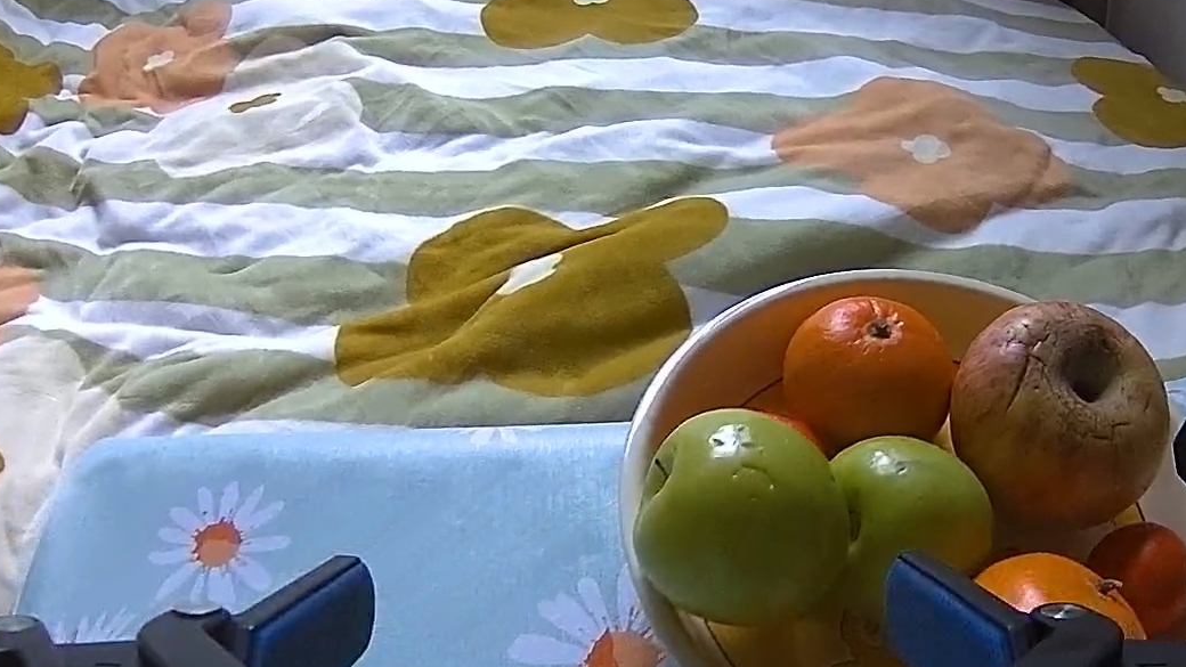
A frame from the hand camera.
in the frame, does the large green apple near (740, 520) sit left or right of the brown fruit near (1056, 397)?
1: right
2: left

2: left

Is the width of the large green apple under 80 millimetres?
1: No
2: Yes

2: Yes

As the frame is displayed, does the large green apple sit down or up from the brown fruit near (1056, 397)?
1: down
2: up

1: down

